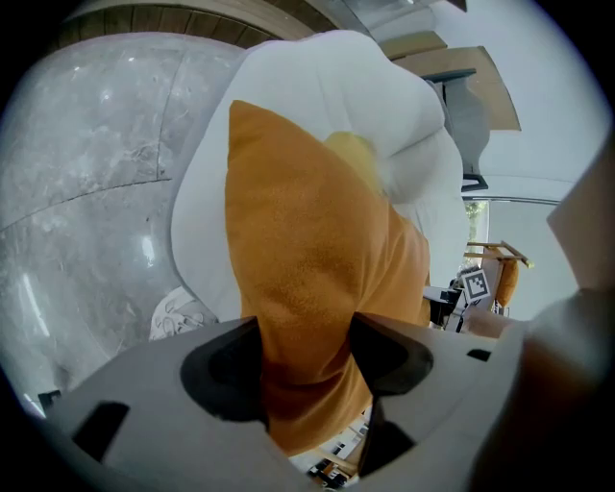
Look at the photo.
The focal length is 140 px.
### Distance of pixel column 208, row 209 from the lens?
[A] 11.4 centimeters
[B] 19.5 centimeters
B

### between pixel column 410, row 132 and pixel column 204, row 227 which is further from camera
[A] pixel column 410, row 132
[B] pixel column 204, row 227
A

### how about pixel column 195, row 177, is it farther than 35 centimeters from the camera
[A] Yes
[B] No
B

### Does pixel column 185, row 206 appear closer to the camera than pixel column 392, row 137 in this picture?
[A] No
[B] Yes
B

